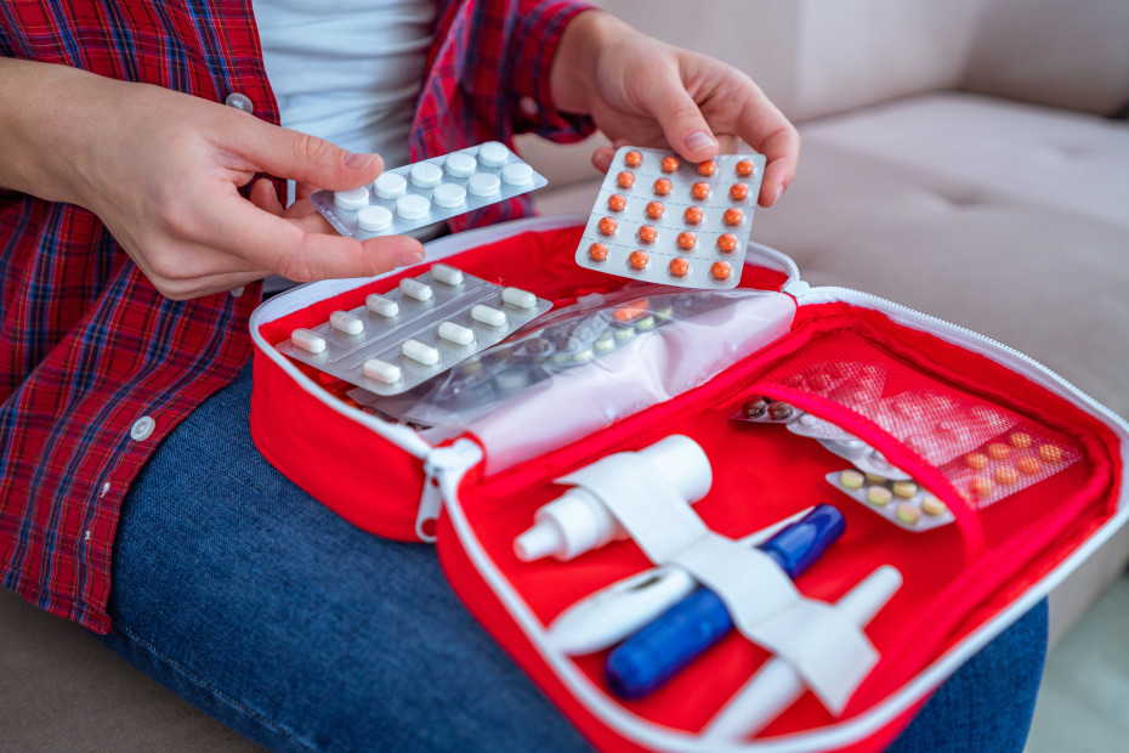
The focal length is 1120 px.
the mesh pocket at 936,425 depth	14.1 inches
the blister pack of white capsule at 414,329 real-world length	3.6 inches
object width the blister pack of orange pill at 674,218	2.1 inches
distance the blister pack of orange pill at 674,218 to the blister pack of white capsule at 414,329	4.6 inches
